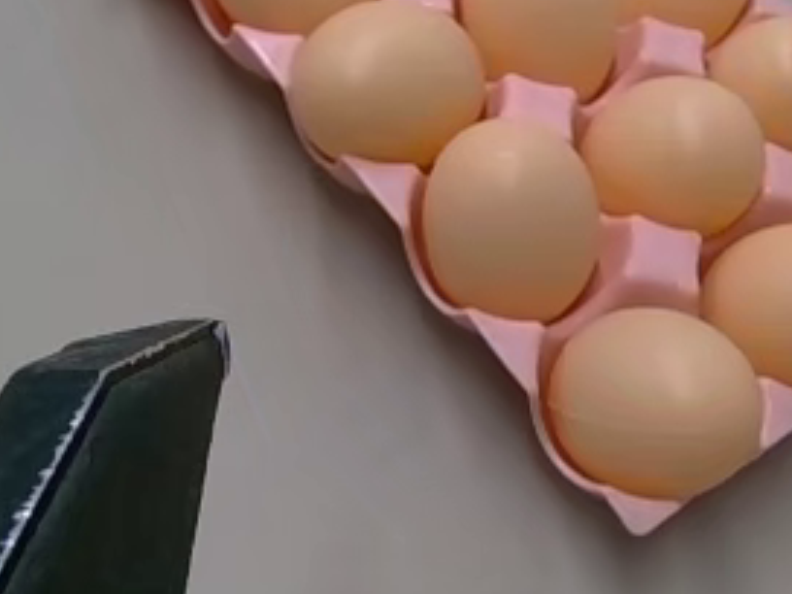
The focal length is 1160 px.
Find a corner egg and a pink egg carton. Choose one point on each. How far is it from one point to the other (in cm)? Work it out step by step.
Corner egg: at (388, 71), depth ≈ 25.0 cm
Pink egg carton: at (647, 260), depth ≈ 25.1 cm
Gap in the image plane ≈ 6.9 cm
Depth gap = 25.1 - 25.0 = 0.1 cm
Total distance = √(gap in the image plane² + depth gap²) = √(6.9² + 0.1²) = 6.9 cm
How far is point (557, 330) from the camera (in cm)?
24.6
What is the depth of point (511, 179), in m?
0.239
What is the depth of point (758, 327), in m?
0.247
